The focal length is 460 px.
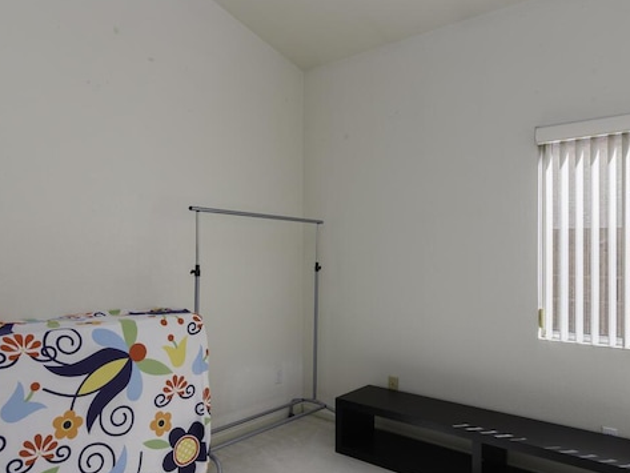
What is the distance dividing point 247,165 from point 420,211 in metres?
1.22

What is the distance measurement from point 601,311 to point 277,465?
6.37ft

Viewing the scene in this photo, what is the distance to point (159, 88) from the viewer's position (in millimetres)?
2731

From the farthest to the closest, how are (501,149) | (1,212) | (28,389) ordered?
(501,149) > (1,212) > (28,389)

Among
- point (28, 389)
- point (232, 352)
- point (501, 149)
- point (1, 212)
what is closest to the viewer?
point (28, 389)

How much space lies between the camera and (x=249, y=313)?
10.4 ft

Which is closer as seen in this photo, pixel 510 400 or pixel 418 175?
pixel 510 400

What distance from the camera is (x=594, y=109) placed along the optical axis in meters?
2.24

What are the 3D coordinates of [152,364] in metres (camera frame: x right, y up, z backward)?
(-0.75, -0.60, -2.18)

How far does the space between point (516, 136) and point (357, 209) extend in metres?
1.16

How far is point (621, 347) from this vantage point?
214 cm

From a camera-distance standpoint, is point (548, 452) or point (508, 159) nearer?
point (548, 452)

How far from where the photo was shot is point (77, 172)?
239 cm

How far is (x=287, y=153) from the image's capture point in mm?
3495

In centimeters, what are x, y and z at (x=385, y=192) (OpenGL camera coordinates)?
(48, 30, -307)

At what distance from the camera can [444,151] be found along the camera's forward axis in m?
2.80

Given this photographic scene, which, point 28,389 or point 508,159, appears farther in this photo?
point 508,159

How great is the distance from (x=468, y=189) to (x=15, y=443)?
2.46 meters

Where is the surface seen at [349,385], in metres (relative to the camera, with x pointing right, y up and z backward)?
(0.25, -1.07, -3.24)

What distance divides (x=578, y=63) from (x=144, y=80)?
7.73 feet

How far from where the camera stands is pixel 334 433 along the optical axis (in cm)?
300

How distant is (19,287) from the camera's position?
7.22 ft

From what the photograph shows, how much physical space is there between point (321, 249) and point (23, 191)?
74.6 inches
